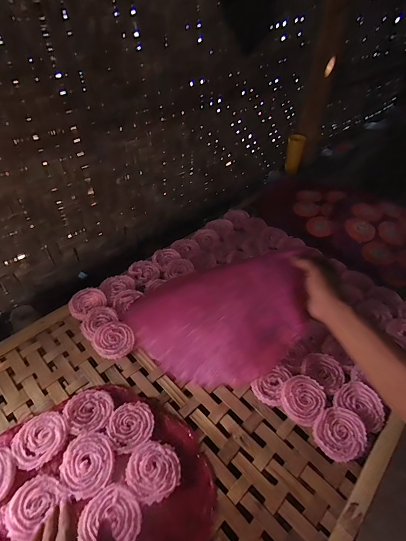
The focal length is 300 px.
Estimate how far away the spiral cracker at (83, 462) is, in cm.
44.8
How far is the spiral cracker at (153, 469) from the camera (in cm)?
44.6
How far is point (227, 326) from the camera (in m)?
0.52
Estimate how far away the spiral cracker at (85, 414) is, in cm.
50.4
